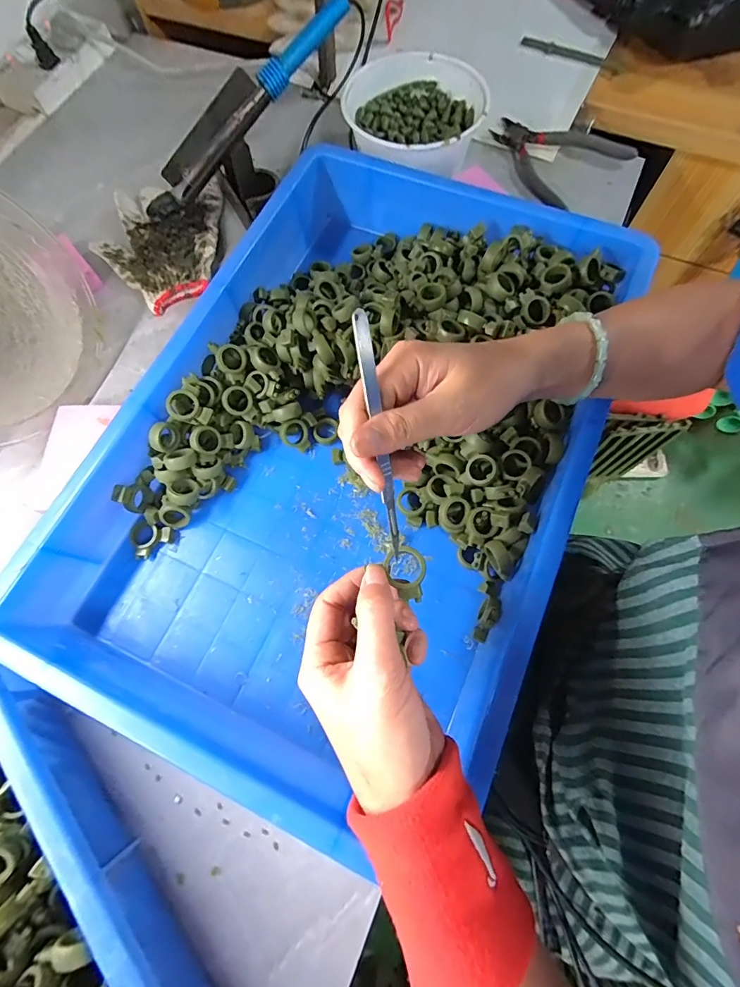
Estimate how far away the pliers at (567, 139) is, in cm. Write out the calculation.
Edge pixels: (502, 118), (621, 161)
Actual size across the view: about 16.7 cm
Apparent size = sqrt((621 - 502)^2 + (161 - 118)^2) = 127 px
Focal length: about 420 px
Distance from the camera = focal length * actual size / apparent size = 420 * 16.7 / 127 = 55.2 cm
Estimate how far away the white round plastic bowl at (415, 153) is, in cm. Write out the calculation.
Edge pixels: (345, 88), (480, 125)
Actual size across the view: about 17.4 cm
Apparent size = sqrt((480 - 345)^2 + (125 - 88)^2) = 140 px
Distance from the camera = focal length * actual size / apparent size = 420 * 17.4 / 140 = 52.2 cm
